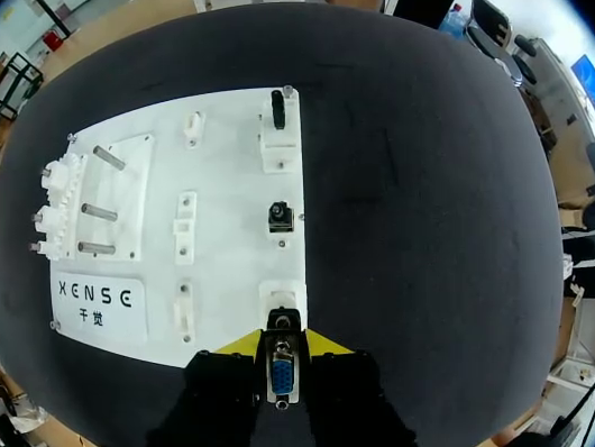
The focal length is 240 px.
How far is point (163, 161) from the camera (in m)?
0.183
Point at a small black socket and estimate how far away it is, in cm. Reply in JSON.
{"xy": [281, 217], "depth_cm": 15.6}
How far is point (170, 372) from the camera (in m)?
0.172
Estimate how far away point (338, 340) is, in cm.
18.1
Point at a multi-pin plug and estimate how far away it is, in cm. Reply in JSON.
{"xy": [283, 380], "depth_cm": 8.7}
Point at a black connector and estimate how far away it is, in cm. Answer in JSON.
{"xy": [281, 108], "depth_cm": 14.1}
